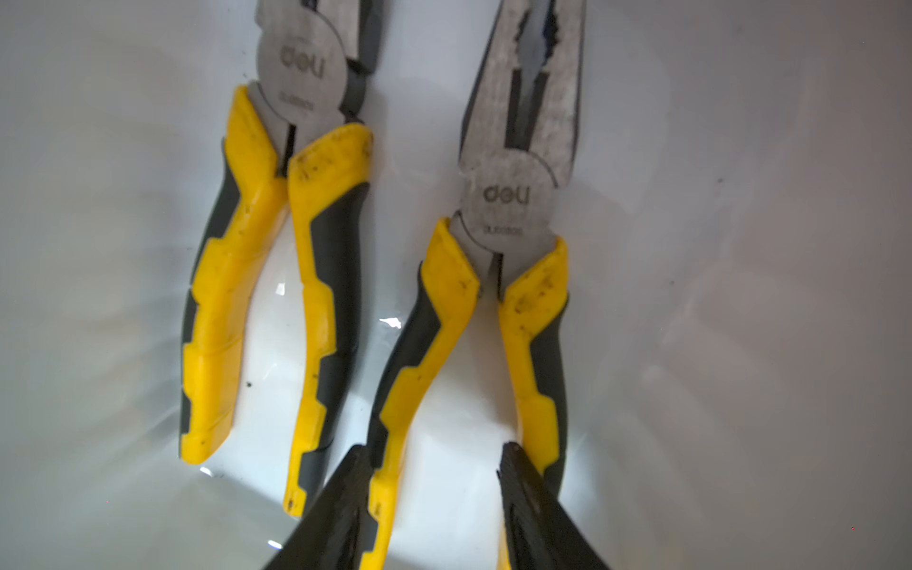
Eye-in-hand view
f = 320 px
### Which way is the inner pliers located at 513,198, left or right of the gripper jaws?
right

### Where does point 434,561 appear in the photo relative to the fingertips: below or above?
below

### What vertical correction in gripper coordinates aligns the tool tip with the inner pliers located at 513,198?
up 2.8 inches

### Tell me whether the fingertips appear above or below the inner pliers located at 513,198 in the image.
below

